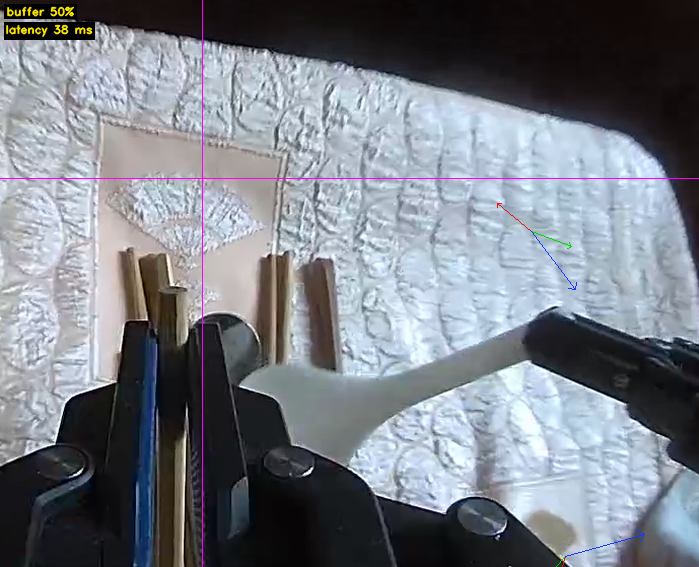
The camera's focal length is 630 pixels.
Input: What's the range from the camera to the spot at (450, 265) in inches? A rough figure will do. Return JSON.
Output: {"answer_in": 15}
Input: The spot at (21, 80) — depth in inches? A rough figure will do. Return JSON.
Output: {"answer_in": 10}
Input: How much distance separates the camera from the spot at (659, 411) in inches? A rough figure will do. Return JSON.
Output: {"answer_in": 7}
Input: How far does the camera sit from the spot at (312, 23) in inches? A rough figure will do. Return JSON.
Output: {"answer_in": 36}
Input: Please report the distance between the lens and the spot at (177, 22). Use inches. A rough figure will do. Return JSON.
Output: {"answer_in": 32}
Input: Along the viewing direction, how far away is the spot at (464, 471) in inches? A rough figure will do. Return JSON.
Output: {"answer_in": 13}
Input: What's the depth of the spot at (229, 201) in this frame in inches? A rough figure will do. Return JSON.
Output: {"answer_in": 12}
